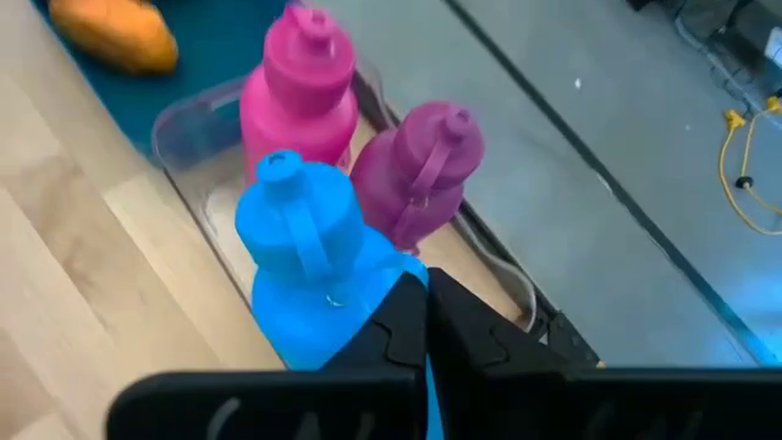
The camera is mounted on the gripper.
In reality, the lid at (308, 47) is 5 cm wide.
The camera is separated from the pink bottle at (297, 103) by 22 cm.
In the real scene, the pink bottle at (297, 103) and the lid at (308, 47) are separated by 3 cm, point to point.
